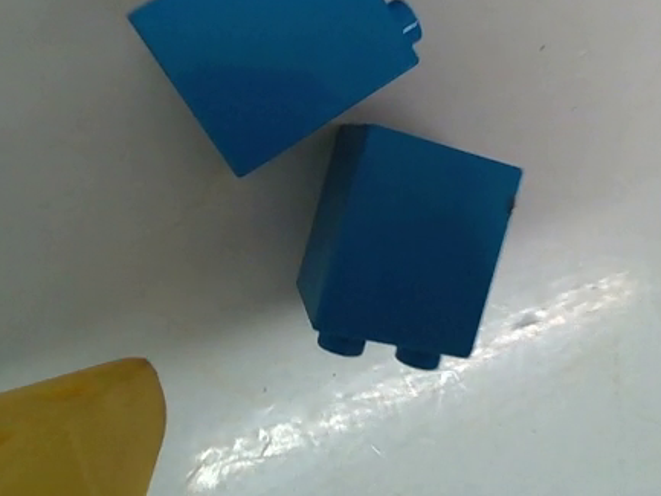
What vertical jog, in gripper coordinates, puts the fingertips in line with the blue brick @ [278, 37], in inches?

up by 1.9in

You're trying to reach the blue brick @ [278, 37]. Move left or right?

left

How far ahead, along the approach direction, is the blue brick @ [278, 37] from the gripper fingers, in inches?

1.2in

